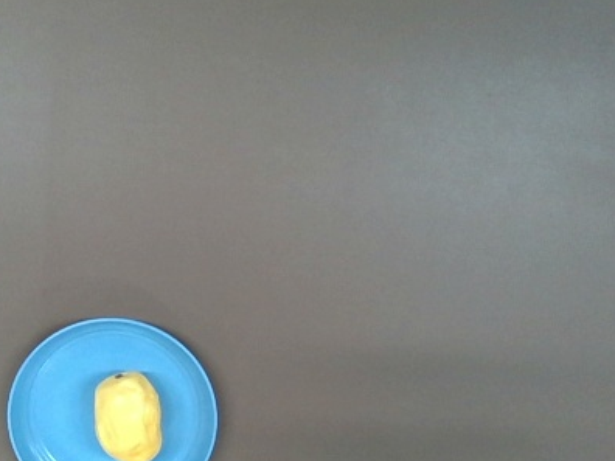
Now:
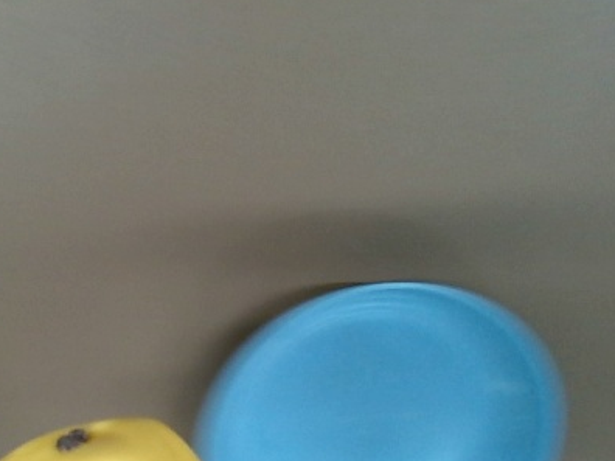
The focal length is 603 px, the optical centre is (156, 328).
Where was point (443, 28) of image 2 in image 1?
[153, 186]
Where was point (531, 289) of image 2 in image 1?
[208, 336]
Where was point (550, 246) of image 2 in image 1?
[218, 311]
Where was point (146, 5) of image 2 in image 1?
out of view
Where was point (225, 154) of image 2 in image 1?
[34, 237]
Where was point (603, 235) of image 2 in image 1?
[247, 309]
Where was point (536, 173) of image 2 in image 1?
[207, 269]
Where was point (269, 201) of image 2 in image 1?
[57, 266]
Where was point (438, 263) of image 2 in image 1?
[153, 313]
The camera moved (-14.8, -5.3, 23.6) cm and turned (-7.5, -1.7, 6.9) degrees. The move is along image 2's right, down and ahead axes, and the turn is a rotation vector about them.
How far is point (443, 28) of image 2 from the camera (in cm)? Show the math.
Match in image 1: (153, 186)
Lens distortion: small
Corrected for the turn = (153, 186) rotated by (7.5, 1.7, -6.9) degrees = (149, 100)
Shift in x = 149 - 443 = -294 px
Pixels from centre = 149 - 156 = -7 px
Depth = (focal length · move right - pixels from centre · move ahead) / shift = (603 · (-14.8) - (-7) · 23.6) / (-294) = (-8924.4 - (-165.2)) / (-294) = -8759.2 / (-294) = 29.8 cm
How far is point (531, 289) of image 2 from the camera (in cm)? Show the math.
Match in image 1: (208, 336)
Lens distortion: small
Corrected for the turn = (208, 336) rotated by (7.5, 1.7, -6.9) degrees = (222, 249)
Shift in x = 222 - 531 = -309 px
Pixels from centre = 222 - 156 = 66 px
Depth = (focal length · move right - pixels from centre · move ahead) / shift = (603 · (-14.8) - 66 · 23.6) / (-309) = (-8924.4 - 1557.6) / (-309) = -10482 / (-309) = 33.9 cm
